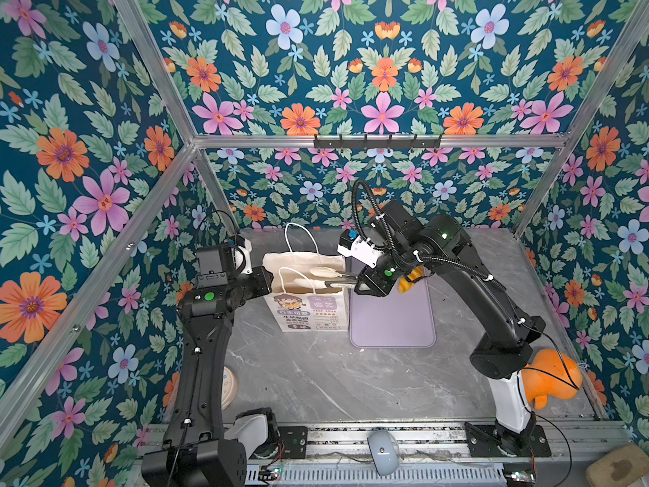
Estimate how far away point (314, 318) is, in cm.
86.0
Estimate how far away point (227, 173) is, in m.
1.06
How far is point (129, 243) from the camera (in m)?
0.68
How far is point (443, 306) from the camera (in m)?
1.01
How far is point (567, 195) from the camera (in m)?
0.98
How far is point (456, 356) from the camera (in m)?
0.90
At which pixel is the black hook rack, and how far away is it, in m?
(319, 143), 0.932 m
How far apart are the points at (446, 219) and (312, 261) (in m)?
0.45
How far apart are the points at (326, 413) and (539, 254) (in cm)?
95.3
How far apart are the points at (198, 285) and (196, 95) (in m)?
0.63
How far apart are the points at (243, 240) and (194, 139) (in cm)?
49.1
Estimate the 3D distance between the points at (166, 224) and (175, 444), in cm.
68.0
